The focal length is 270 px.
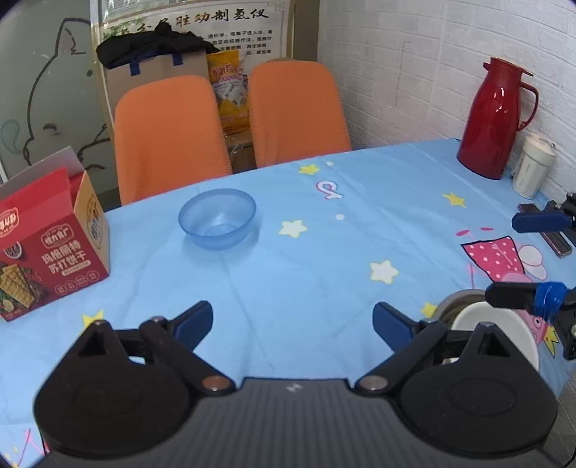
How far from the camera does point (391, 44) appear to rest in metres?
0.754

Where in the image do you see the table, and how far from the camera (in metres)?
(306, 274), 0.320 metres

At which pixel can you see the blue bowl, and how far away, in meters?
[218,218], 0.385 meters

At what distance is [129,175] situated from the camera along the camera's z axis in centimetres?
73.5

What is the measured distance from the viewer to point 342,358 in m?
0.242

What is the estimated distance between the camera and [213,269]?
12.59 inches

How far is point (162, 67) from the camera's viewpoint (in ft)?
2.655

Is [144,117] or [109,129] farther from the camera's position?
[109,129]

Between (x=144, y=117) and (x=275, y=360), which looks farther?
(x=144, y=117)

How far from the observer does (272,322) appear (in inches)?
10.70

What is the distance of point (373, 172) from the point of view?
50.0 cm

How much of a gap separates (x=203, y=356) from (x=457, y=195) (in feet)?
1.676

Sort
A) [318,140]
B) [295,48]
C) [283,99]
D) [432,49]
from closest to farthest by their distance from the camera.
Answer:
1. [432,49]
2. [283,99]
3. [318,140]
4. [295,48]

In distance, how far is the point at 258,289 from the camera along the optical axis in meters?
0.302

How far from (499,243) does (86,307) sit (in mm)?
629

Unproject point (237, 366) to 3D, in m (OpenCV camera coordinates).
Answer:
(-0.056, 0.122, 0.232)

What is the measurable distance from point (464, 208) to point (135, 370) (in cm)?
52.5

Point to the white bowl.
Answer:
(513, 331)

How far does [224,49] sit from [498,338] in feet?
4.597

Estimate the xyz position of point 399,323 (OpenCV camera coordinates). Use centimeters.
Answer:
(4.6, 3.7, 10.9)
